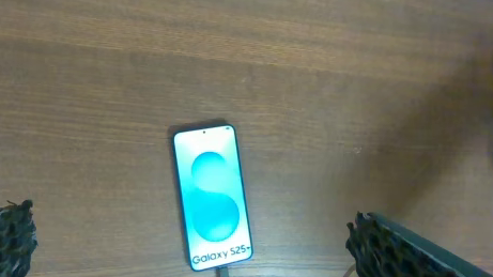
Project the fingertip-to-phone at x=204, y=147 vector onto the approach axis: how long is it?
[1] 26.5cm [2] 56.5cm
[1] 26.5cm
Sideways distance, fingertips to the phone?
Right: 0.6cm.
